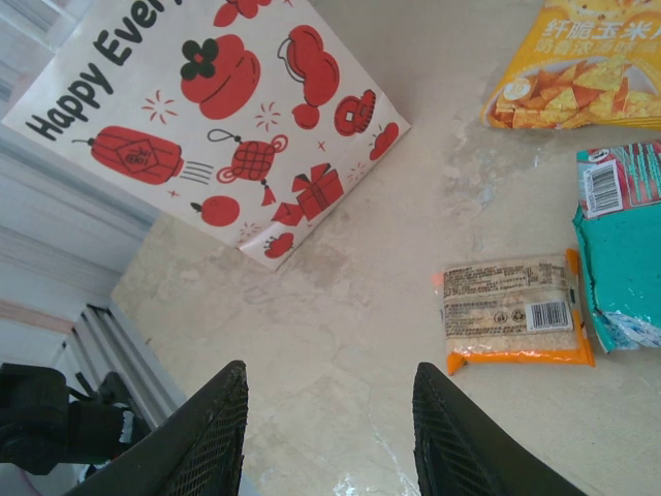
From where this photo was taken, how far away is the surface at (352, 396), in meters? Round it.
0.32 m

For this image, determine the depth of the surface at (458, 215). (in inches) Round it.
13 in

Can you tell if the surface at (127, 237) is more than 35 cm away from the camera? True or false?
true

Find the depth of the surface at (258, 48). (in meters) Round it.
0.28 m

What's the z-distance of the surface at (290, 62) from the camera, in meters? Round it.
0.30 m

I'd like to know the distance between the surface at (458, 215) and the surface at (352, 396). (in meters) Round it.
0.17 m

